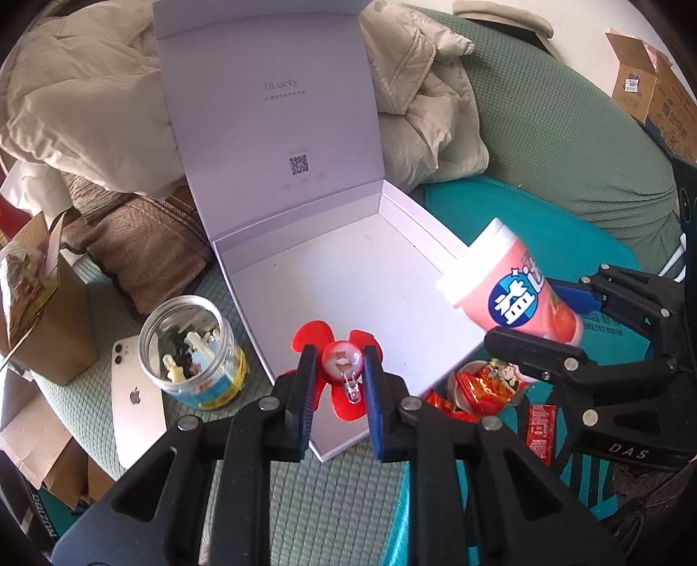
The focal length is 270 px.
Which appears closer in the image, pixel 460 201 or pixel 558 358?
pixel 558 358

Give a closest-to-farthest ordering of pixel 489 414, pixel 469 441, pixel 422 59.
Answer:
pixel 469 441, pixel 489 414, pixel 422 59

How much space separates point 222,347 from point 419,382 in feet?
0.562

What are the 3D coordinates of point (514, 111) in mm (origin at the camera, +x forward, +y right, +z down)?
(369, 347, -335)

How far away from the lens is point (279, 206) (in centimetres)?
26.9

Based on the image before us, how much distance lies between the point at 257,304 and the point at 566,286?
26.8 cm

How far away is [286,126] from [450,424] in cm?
27.1

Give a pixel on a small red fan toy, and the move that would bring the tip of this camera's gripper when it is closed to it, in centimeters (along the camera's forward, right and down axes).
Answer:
[340, 374], offset (-2.4, 0.0, 0.5)

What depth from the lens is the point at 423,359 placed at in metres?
0.240

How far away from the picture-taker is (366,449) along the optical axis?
0.630 ft

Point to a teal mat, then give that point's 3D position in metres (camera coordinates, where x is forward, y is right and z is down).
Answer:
[557,218], at (0.415, 0.456, -0.127)

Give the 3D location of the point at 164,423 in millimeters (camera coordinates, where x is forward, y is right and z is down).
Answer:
(180, -161, 132)

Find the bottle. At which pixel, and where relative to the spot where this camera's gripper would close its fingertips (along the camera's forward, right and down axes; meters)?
(510, 290), offset (-0.024, 0.079, -0.030)

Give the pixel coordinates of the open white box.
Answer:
[348, 277]

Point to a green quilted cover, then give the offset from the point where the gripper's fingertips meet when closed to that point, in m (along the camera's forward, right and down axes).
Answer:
(305, 491), offset (0.036, -0.028, 0.138)

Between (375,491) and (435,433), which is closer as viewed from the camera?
(435,433)

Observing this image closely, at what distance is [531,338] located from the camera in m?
0.097

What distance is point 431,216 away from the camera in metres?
0.280

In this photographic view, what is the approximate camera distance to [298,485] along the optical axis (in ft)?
0.556

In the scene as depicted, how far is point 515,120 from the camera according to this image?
1.255ft

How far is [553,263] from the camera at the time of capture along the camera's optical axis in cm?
33.4

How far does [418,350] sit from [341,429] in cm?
10.5
